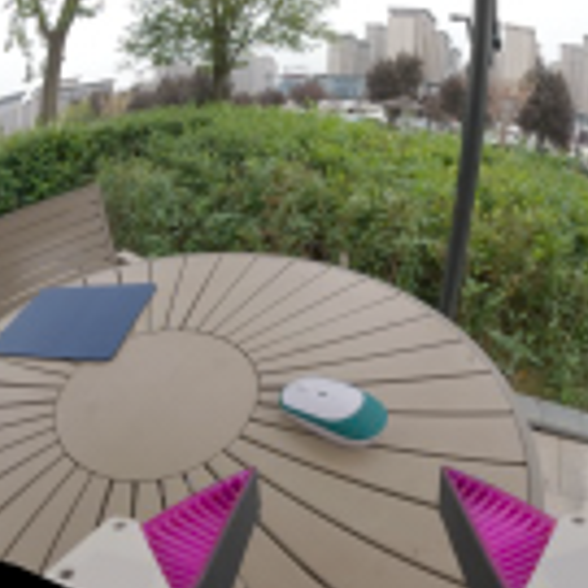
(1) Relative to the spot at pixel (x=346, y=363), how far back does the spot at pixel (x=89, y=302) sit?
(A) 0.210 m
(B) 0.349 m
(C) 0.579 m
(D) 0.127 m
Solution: D
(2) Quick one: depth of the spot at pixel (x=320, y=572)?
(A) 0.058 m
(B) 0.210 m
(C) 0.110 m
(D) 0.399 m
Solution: B
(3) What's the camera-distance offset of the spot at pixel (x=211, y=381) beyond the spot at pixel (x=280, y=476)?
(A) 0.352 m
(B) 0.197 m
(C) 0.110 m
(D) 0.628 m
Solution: C
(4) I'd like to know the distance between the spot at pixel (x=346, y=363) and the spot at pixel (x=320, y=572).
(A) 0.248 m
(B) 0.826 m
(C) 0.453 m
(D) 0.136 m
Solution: A
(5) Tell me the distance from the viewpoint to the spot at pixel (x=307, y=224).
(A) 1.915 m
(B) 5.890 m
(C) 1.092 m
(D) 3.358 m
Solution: A
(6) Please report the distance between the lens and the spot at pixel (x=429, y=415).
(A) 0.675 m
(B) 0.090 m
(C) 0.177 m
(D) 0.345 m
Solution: D
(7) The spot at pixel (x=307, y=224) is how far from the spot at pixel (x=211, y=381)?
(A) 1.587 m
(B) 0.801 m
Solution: A
